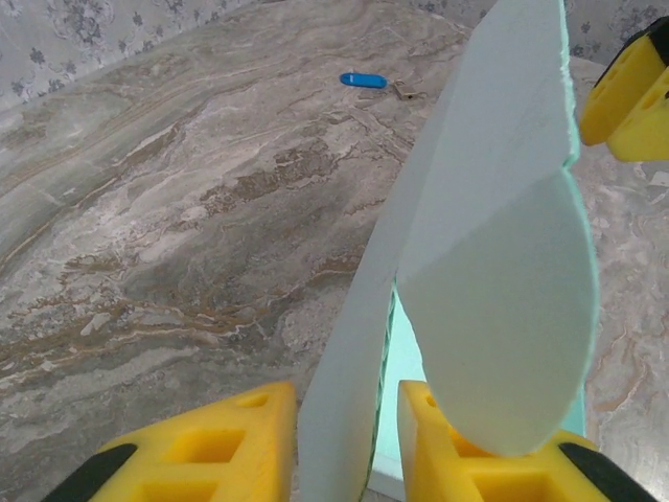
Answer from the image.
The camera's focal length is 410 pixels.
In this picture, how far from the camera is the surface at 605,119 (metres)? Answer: 0.257
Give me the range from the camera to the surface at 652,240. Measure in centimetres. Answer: 30.9
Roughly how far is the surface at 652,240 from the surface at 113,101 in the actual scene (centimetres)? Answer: 45.6
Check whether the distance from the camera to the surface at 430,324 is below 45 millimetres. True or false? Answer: False
